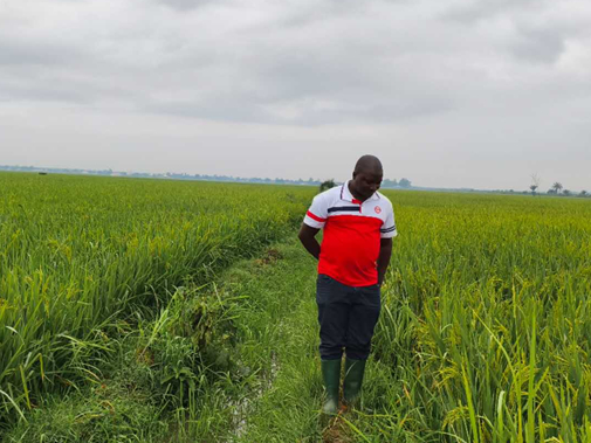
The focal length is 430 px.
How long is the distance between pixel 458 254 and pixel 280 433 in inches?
177

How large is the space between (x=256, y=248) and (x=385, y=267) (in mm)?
6821

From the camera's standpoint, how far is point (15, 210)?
9.18 metres

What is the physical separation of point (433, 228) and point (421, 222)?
1.86m

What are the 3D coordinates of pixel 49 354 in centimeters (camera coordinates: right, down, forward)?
(-197, 107, 331)

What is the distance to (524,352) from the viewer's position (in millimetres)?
3004

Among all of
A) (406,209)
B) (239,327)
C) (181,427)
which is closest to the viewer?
(181,427)

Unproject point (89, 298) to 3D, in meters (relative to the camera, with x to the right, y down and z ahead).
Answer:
(-2.09, 0.79, 4.21)

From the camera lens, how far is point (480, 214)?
596 inches

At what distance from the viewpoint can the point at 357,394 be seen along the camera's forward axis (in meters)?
3.78

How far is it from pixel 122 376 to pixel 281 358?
1.70 m

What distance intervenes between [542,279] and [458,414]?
3.37 meters

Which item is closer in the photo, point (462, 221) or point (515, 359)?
point (515, 359)

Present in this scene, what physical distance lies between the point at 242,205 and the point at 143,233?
8932 mm

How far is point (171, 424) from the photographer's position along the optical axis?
11.2ft

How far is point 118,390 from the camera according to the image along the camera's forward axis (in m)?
3.52

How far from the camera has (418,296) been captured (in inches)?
207

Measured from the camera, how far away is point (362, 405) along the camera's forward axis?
3451 millimetres

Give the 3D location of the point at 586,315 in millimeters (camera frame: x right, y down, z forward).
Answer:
(2387, 777, 3574)

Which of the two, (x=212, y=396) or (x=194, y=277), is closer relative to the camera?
(x=212, y=396)

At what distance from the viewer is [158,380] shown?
374 centimetres

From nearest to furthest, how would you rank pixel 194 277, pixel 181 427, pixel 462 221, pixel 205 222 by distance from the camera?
1. pixel 181 427
2. pixel 194 277
3. pixel 205 222
4. pixel 462 221

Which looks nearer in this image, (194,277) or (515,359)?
(515,359)
